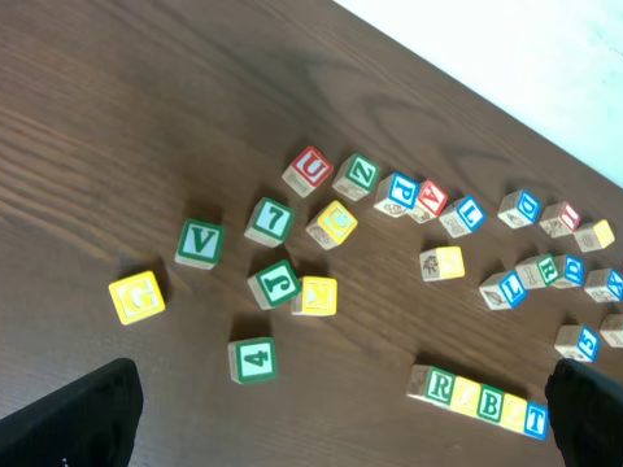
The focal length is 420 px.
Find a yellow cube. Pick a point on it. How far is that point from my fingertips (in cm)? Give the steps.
Where the fingertips would meet: pixel (336, 383), depth ~ 9.5 cm
Yellow cube: pixel (134, 291), depth ~ 29.7 cm
Forward = object depth - fingertip depth = 29.7 - 9.5 = 20.2 cm
Right of the fingertips ~ -14.5 cm
Down from the fingertips ~ 0.7 cm
Total distance = sqrt(forward**2 + right**2 + down**2) = sqrt(20.2**2 + (-14.5)**2 + 0.7**2) = 24.9 cm
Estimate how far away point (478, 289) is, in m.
0.46
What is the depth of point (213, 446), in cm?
32.4
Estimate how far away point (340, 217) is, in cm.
37.8
